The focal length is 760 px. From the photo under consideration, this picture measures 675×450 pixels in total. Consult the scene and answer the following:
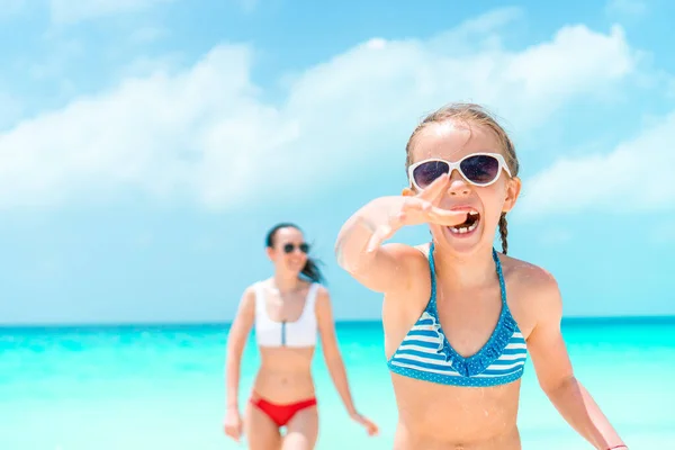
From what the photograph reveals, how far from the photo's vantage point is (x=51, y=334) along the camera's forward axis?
140 ft

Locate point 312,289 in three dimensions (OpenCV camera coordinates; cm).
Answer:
(-19, 50, 582)

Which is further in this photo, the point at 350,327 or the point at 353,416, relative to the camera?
the point at 350,327

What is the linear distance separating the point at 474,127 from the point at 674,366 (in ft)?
63.7

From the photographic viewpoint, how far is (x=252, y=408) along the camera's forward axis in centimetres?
550

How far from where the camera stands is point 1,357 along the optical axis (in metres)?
24.9

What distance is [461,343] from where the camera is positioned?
2.48 meters

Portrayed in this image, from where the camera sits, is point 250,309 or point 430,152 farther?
point 250,309

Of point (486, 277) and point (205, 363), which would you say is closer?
point (486, 277)

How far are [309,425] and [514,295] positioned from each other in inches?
119

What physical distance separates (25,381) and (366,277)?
17668 mm

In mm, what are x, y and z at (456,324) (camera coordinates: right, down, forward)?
(395, 331, 2516)

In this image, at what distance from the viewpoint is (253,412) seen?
547cm

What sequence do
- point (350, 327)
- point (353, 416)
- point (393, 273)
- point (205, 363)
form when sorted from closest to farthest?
1. point (393, 273)
2. point (353, 416)
3. point (205, 363)
4. point (350, 327)

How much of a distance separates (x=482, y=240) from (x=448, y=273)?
0.19 meters

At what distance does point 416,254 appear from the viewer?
2.57 m

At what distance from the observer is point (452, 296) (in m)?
2.56

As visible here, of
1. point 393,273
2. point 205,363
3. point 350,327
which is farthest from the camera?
point 350,327

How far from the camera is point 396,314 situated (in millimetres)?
2561

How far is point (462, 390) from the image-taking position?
2438mm

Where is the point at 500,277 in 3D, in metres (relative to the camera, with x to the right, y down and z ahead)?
(0.57, 0.18, 2.66)

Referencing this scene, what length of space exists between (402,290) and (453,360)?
0.91 ft

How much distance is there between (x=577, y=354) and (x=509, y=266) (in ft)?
71.3
